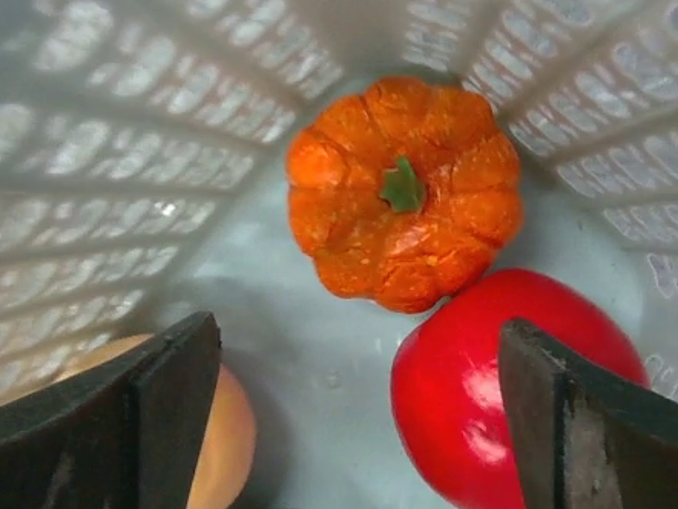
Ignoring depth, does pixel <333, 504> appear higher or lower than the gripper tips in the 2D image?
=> lower
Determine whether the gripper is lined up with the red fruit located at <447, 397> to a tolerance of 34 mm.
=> no
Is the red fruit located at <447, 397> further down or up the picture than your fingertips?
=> down
